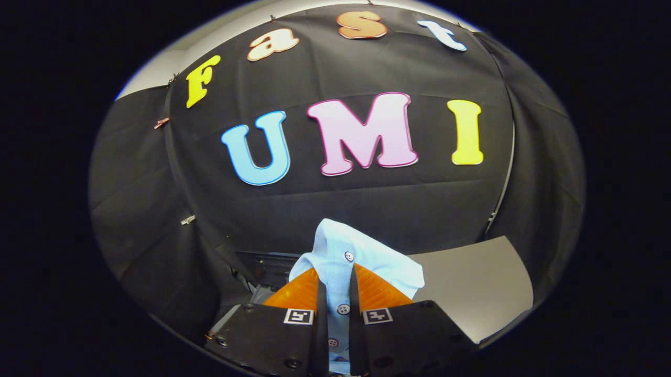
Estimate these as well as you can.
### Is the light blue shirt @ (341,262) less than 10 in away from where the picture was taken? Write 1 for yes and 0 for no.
1

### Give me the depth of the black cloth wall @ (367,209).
27.1 in

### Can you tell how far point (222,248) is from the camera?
36.3 in

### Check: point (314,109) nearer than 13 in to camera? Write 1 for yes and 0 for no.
0

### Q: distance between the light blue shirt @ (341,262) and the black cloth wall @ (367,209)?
22.5 in

